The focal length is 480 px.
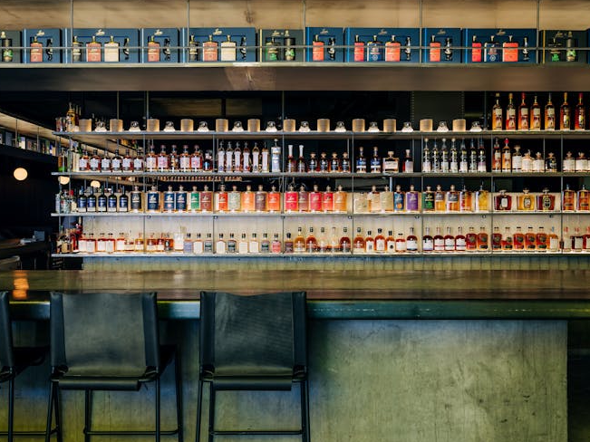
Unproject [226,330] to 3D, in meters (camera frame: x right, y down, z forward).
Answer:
(-0.27, 0.43, 1.90)

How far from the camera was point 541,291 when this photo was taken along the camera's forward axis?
7.37 feet

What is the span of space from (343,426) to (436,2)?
309 centimetres

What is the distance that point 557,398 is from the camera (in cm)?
239

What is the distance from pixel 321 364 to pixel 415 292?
0.60 m

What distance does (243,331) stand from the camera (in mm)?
1894

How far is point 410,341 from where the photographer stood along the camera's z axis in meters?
2.38

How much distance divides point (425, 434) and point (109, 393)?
1580mm

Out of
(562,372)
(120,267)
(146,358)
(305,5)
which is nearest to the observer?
(146,358)

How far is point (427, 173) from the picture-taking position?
15.1ft

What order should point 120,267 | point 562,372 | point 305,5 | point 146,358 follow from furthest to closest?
1. point 120,267
2. point 305,5
3. point 562,372
4. point 146,358

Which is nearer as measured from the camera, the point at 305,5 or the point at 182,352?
the point at 182,352

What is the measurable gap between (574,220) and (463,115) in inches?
61.7

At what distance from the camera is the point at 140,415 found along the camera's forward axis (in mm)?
2423

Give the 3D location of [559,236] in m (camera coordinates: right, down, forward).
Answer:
(2.67, 0.16, 4.92)

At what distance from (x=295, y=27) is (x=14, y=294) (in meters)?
3.02

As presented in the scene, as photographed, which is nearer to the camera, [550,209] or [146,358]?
[146,358]

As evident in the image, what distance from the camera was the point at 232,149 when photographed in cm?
491

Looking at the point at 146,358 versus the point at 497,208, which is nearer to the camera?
the point at 146,358

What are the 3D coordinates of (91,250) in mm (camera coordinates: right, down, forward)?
(-1972, 285, 4681)

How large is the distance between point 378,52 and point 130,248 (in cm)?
291

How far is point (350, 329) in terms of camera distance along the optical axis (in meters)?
2.38

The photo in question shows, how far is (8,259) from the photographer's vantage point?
5841 millimetres
